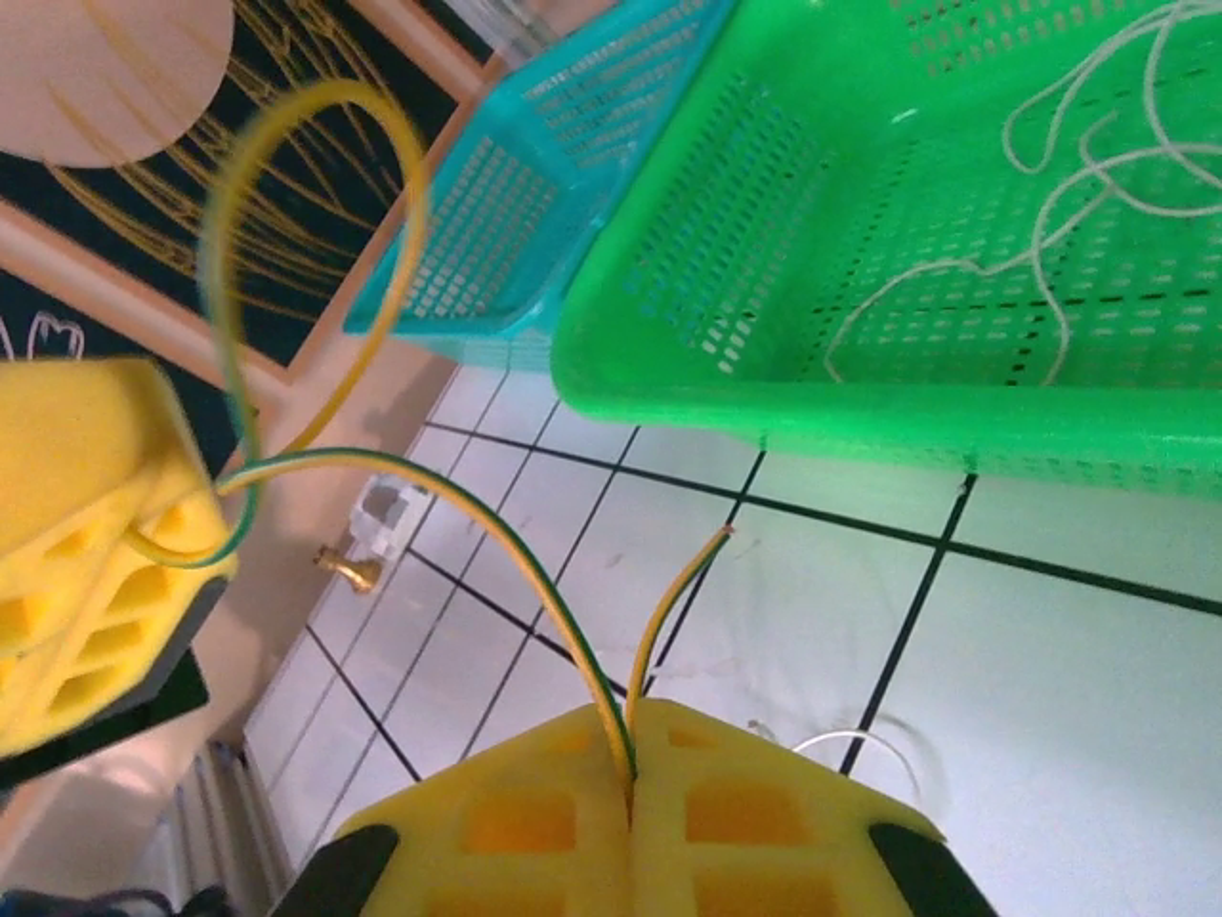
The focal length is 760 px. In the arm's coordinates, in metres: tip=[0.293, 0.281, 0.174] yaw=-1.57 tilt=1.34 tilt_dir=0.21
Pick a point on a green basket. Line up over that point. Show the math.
Green basket: at (825, 161)
Going straight down, the gripper lands: below the picture
Offset right in the picture: about 0.034 m
Offset up in the picture: about 0.331 m
Picture right, in the arm's axes = (cos(yaw), sin(yaw)) = (cos(-1.57), sin(-1.57)) = (0.001, -1.000)
Picture up, in the arm's axes = (-sin(yaw), cos(yaw)) = (1.000, 0.001)
Move = offset right * picture right + offset up * picture up = 0.034 * (0.001, -1.000) + 0.331 * (1.000, 0.001) = (0.331, -0.034) m
New position = tip + move = (0.293, 0.281) + (0.331, -0.034) = (0.624, 0.247) m
Length of the move = sqrt(0.331^2 + (-0.034)^2) = 0.333 m
Lined up before the move (within 0.02 m)? 0.333 >= 0.02, so no
